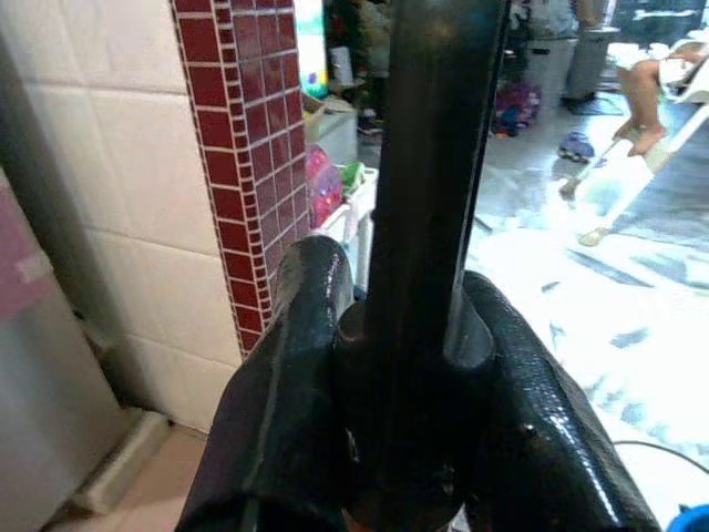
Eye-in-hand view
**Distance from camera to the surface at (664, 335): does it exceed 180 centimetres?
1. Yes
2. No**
2

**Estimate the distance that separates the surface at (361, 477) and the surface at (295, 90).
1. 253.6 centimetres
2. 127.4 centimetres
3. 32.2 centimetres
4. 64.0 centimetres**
4

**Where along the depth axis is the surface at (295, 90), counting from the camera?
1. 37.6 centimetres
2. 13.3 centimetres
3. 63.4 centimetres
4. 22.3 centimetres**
3

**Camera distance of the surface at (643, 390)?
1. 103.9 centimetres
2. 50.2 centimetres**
1

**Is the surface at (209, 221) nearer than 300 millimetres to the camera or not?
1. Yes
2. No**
2

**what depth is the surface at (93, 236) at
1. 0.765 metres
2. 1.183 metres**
1

